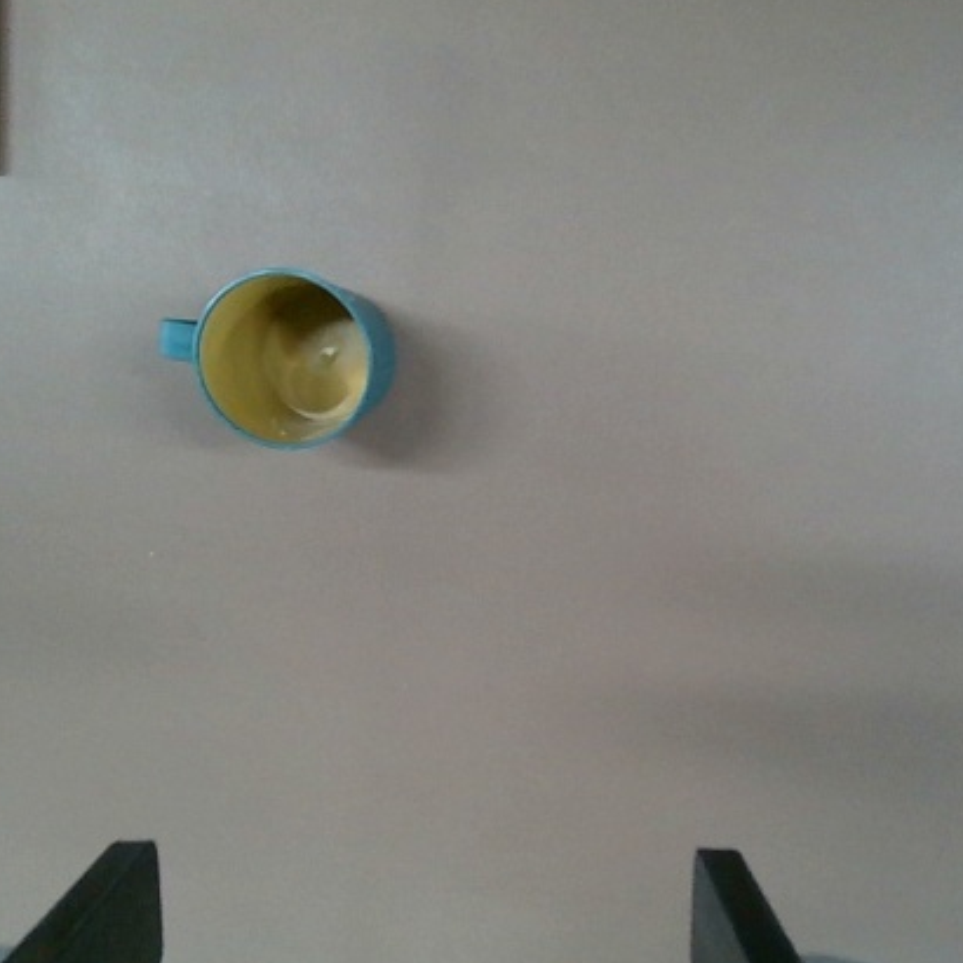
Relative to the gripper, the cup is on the left.
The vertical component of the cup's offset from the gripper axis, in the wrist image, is 4.8 in up.
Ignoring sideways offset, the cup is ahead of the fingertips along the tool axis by 14.1 in.
